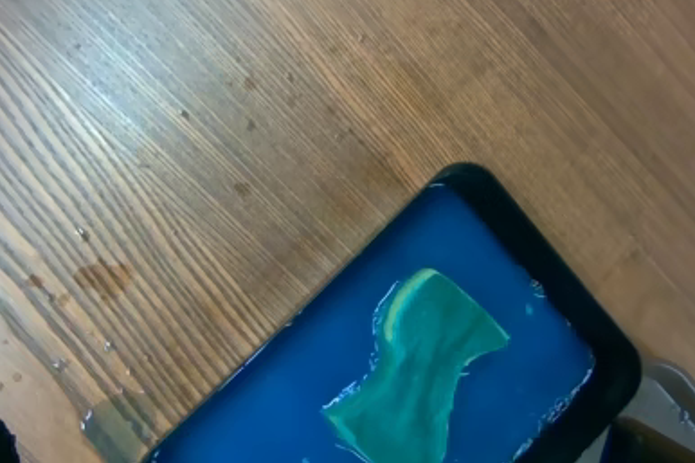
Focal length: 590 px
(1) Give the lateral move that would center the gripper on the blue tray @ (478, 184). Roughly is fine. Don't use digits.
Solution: right by one hundred two millimetres
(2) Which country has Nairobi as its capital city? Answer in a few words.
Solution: Kenya
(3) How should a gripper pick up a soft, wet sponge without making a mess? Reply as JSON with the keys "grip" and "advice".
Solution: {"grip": "gentle", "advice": "Lift it slowly and let it drip before moving it away"}
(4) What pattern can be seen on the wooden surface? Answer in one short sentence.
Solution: It has streaky wood grain lines running diagonally.
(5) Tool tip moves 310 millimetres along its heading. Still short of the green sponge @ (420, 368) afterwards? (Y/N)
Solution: N
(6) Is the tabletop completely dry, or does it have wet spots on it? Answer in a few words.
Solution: It has wet spots.
